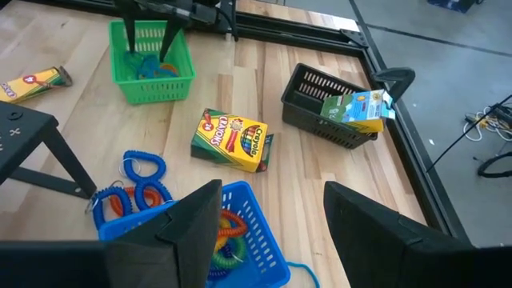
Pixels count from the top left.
Prompt: In actual dimensions, is the yellow Crayola crayon box at 232,141 or the blue coil at 132,154 shorter in length? Return JSON.
Response: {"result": "blue coil"}

Prompt: Along the camera's axes, how far is it from the blue coil at 132,154 to the yellow Crayola crayon box at 232,141 in each of left/right, up/down and forward/back? [centimeters] Count right and up and forward as positive. Return JSON.
Response: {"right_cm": 12.9, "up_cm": 1.8, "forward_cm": 2.3}

